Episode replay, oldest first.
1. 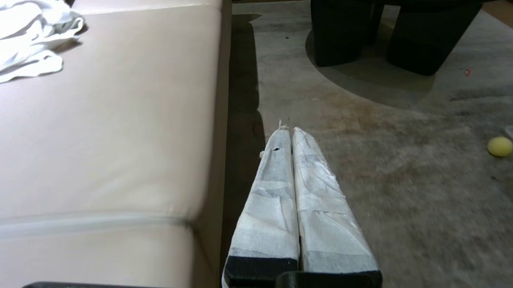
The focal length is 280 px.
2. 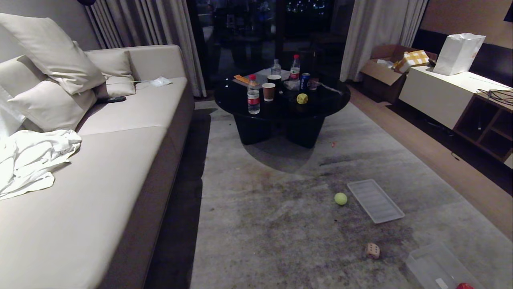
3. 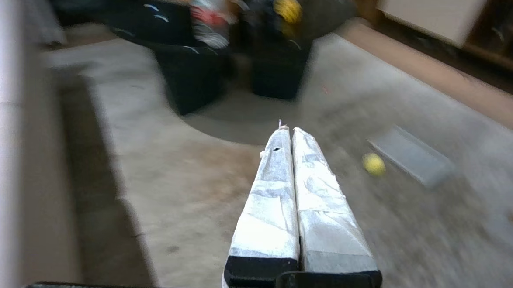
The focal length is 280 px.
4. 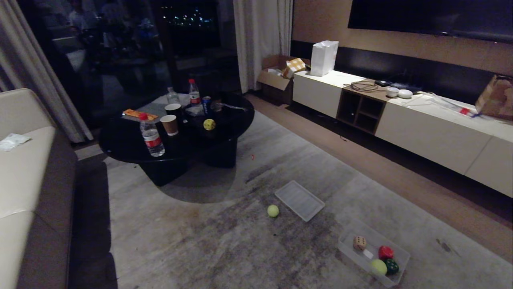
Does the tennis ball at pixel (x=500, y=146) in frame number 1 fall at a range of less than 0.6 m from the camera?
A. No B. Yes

A.

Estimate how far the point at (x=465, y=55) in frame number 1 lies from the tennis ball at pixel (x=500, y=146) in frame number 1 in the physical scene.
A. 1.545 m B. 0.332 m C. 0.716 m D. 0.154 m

C.

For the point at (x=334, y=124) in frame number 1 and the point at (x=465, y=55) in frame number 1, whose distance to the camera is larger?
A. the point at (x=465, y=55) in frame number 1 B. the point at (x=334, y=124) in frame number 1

A.

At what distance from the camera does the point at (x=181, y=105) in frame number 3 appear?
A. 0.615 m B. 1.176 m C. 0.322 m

B.

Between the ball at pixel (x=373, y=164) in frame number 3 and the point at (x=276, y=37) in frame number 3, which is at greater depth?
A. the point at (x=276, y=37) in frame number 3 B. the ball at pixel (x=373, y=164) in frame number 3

B.

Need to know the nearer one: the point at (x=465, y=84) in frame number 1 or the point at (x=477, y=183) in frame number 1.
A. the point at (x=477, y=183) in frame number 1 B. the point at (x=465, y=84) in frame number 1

A.

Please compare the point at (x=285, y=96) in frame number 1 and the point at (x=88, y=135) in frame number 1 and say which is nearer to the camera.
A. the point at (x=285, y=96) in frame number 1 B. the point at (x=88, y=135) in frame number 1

B.

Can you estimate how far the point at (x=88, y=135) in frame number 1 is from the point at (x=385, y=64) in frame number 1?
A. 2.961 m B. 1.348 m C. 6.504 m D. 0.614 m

B.

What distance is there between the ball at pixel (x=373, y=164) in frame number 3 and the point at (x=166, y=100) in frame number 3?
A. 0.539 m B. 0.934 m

B.

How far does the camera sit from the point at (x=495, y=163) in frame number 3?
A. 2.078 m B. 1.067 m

B.

